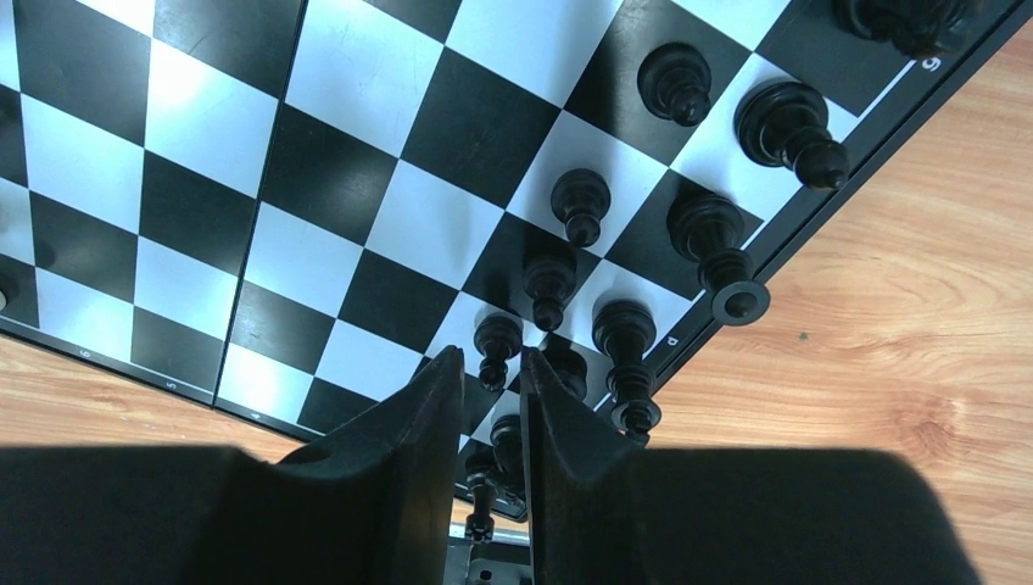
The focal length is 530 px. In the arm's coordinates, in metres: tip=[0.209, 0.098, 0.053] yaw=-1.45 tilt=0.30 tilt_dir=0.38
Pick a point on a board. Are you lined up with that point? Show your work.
Board: at (285, 161)
Going straight down, the gripper lands at: (497, 321)
Offset right in the picture ≈ -0.057 m
Offset up in the picture ≈ 0.049 m
Picture right, in the arm's axes = (cos(yaw), sin(yaw)) = (cos(-1.45), sin(-1.45)) = (0.121, -0.993)
Picture up, in the arm's axes = (-sin(yaw), cos(yaw)) = (0.993, 0.121)
Move = offset right × picture right + offset up × picture up = -0.057 × (0.121, -0.993) + 0.049 × (0.993, 0.121) = (0.042, 0.063) m
Goal = tip + move = (0.209, 0.098) + (0.042, 0.063) = (0.251, 0.161) m
Distance to move = √(0.042² + 0.063²) = 0.076 m
Lined up (within 0.02 m)? 0.076 ≥ 0.02, so no
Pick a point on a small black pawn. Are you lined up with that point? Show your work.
Small black pawn: at (787, 140)
Going straight down, the gripper lands at: (497, 321)
Offset right in the picture ≈ 0.064 m
Offset up in the picture ≈ 0.064 m
Picture right, in the arm's axes = (cos(yaw), sin(yaw)) = (cos(-1.45), sin(-1.45)) = (0.121, -0.993)
Picture up, in the arm's axes = (-sin(yaw), cos(yaw)) = (0.993, 0.121)
Move = offset right × picture right + offset up × picture up = 0.064 × (0.121, -0.993) + 0.064 × (0.993, 0.121) = (0.071, -0.056) m
Goal = tip + move = (0.209, 0.098) + (0.071, -0.056) = (0.280, 0.042) m
Distance to move = √(0.071² + (-0.056)²) = 0.090 m
Lined up (within 0.02 m)? 0.090 ≥ 0.02, so no
